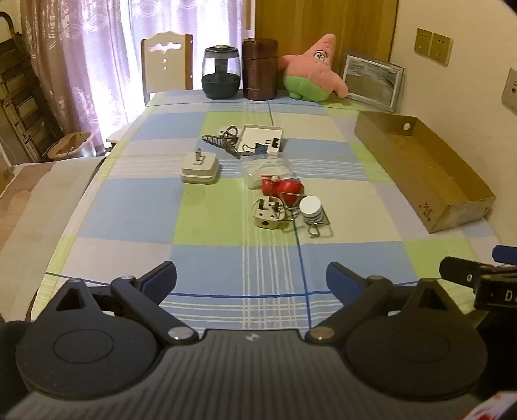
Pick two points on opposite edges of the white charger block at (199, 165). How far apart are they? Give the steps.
True size ≈ 5.9 cm
Edges: (198, 184), (201, 151)
Size in the image = √((201 − 198)² + (184 − 151)²) = 33 px
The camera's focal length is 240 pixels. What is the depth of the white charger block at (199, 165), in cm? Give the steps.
Depth = focal length × true size / size in the image = 240 × 5.9 / 33 = 42.9 cm
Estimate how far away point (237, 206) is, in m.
0.376
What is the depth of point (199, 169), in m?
0.397
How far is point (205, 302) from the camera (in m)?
0.263
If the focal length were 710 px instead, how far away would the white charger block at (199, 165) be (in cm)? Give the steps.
Depth = focal length × true size / size in the image = 710 × 5.9 / 33 = 126.9 cm
